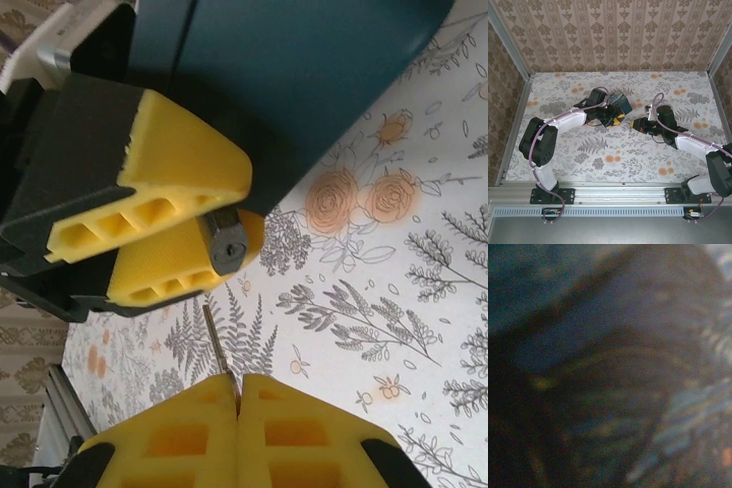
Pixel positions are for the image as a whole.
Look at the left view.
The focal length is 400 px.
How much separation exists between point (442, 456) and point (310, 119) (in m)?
0.154

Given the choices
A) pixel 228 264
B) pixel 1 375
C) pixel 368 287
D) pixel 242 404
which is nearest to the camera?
pixel 242 404

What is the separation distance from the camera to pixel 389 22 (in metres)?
0.092

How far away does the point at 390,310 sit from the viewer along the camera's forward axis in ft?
0.665

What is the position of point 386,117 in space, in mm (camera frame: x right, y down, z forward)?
(79, -71, 223)

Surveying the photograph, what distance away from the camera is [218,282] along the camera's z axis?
15.8cm

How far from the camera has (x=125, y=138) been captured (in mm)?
107

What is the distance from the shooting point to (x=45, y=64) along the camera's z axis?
0.515 feet

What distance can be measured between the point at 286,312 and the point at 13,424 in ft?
2.210

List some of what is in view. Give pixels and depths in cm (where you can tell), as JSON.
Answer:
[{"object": "key", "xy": [213, 330]}, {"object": "padlock", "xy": [310, 81], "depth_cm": 11.0}]

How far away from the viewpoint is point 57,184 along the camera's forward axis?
0.103 m

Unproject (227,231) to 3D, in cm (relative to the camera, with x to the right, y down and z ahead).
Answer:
(-0.5, -0.4, 12.3)

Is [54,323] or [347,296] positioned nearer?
[347,296]

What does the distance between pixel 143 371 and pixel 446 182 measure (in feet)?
1.111

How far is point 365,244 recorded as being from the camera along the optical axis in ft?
0.725

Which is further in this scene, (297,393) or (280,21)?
(280,21)

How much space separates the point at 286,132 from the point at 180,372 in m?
0.281

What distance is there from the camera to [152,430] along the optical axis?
0.069 meters
